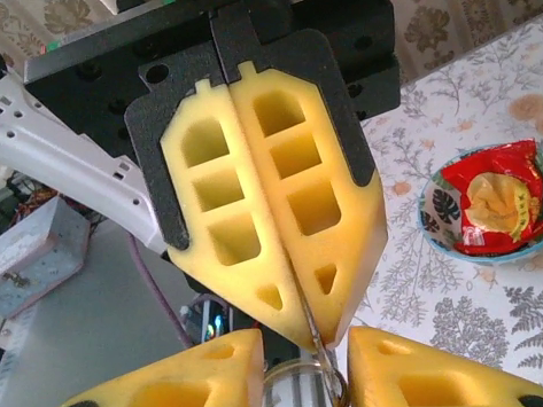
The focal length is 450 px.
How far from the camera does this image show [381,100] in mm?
154

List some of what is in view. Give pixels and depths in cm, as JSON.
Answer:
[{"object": "small bowl", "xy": [431, 221], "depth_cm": 39.0}]

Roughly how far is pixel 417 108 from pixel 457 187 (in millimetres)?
196

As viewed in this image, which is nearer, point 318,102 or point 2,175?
point 318,102

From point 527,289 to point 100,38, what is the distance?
364mm

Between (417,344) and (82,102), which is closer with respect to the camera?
(417,344)

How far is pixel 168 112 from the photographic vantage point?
107 millimetres

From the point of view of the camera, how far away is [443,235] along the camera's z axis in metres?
0.386

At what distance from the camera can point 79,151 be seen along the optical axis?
0.381 m

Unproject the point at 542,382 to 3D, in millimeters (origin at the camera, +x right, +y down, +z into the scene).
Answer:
(192, 127, 310)

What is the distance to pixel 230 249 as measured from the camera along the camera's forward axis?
10.7 cm

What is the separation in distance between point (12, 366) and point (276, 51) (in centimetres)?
75.5

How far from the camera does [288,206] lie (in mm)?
100

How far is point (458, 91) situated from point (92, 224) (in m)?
0.663

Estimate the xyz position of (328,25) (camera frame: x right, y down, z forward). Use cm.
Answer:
(1.7, -5.2, 12.8)

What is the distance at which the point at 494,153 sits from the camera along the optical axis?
385 mm

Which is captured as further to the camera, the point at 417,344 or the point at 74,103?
the point at 74,103

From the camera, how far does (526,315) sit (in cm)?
34.2
